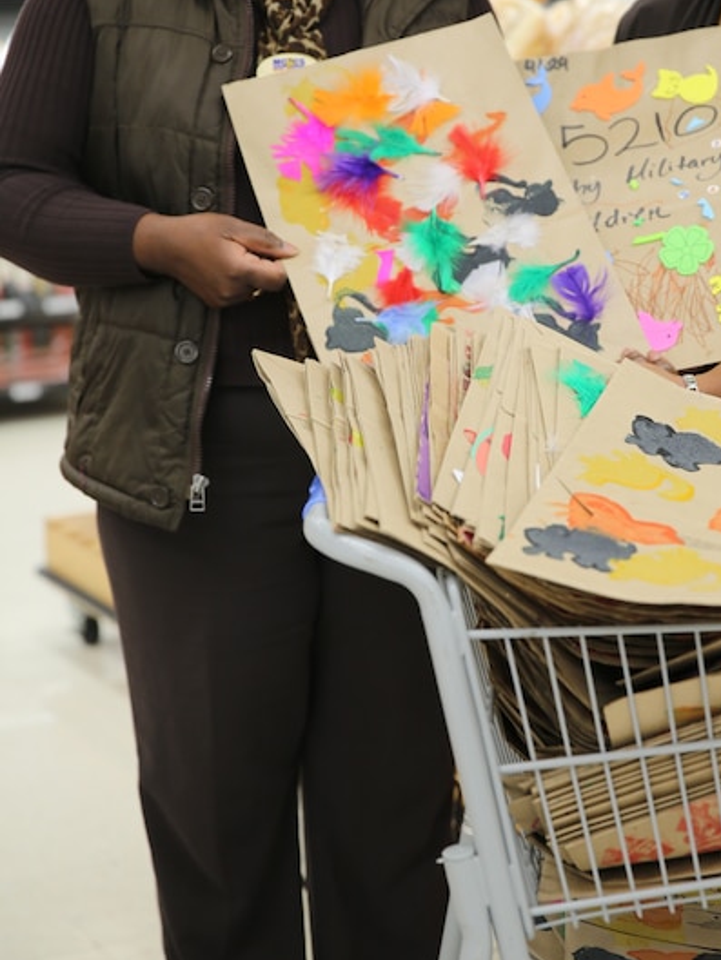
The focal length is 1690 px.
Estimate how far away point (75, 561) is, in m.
4.734
